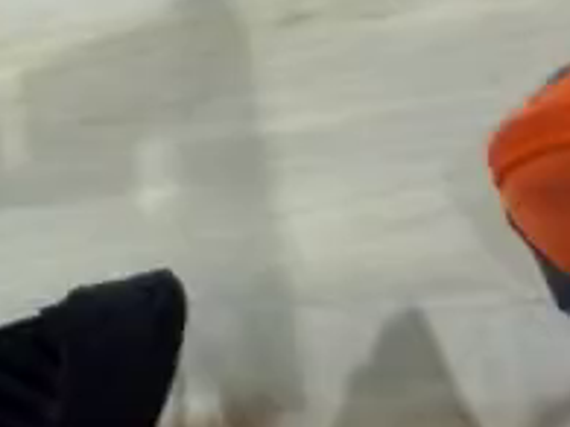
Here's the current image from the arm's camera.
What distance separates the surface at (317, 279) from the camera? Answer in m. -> roughly 0.349 m
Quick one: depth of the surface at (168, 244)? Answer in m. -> roughly 0.374 m
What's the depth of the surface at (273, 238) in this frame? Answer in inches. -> roughly 14.1 in
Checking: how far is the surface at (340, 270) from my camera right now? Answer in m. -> roughly 0.346 m
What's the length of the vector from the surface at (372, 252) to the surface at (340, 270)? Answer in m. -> roughly 0.012 m
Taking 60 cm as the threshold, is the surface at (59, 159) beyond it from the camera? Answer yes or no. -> no
